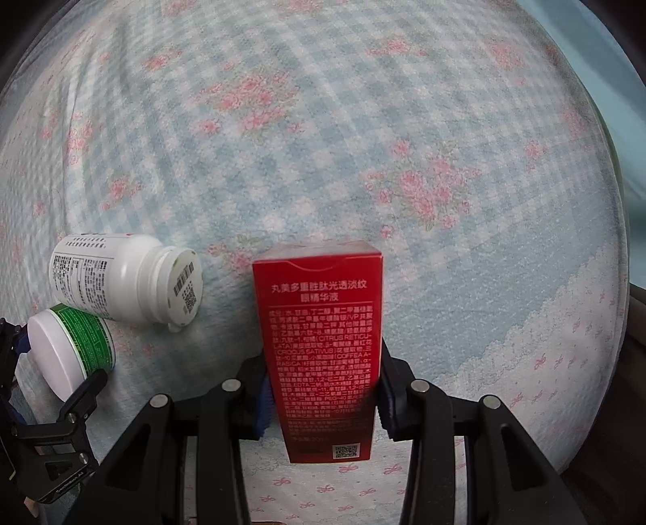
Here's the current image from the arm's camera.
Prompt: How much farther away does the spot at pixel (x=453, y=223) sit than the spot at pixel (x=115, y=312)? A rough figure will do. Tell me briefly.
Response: 3 cm more distance.

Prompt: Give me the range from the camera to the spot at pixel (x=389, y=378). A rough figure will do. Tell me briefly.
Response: About 8 cm from the camera.

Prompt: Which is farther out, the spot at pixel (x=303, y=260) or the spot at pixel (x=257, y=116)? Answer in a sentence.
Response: I think the spot at pixel (x=257, y=116).

